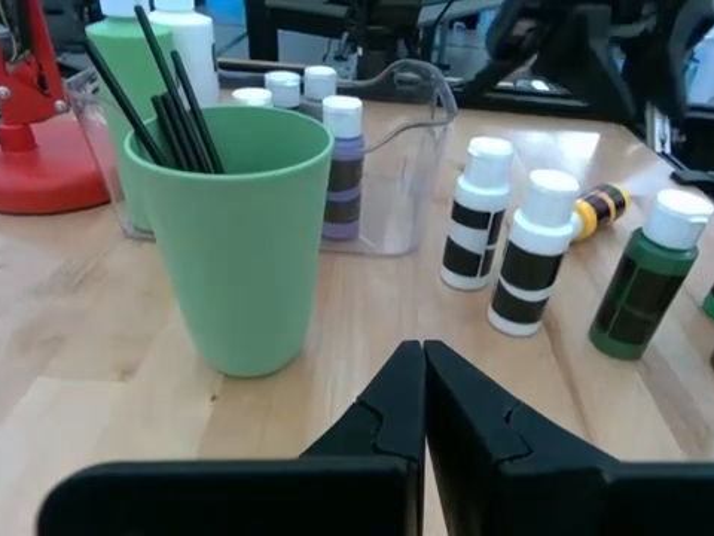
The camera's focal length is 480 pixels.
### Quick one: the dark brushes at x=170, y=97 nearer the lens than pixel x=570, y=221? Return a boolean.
true

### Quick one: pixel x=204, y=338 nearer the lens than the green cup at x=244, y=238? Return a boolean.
false

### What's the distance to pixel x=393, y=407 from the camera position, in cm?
7.2 centimeters or so.

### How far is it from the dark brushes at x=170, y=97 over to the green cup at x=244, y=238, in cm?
Best guess: 8.0 centimeters.

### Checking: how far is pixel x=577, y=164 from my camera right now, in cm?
Roughly 54.0 centimeters from the viewpoint.

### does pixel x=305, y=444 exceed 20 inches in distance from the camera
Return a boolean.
false

